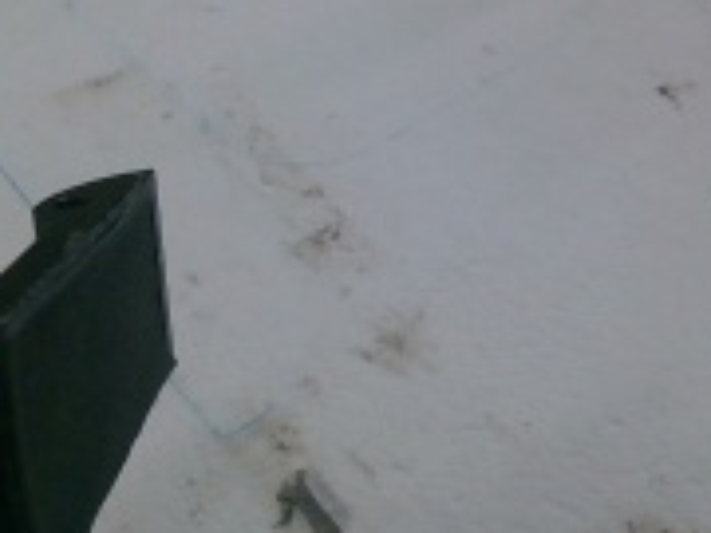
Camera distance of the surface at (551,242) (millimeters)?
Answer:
around 221mm
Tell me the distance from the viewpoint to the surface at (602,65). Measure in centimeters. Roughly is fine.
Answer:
around 27cm
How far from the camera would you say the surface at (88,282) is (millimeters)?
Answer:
around 86mm
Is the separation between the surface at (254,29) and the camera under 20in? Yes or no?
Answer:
yes
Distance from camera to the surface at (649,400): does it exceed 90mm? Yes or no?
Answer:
yes
